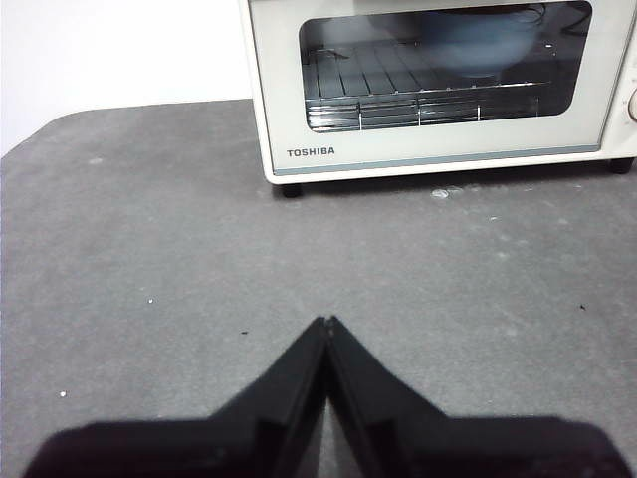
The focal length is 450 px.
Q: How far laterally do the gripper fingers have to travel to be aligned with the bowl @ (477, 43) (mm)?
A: Right: 116 mm
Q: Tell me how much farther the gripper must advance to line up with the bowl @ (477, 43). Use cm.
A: Approx. 27.9 cm
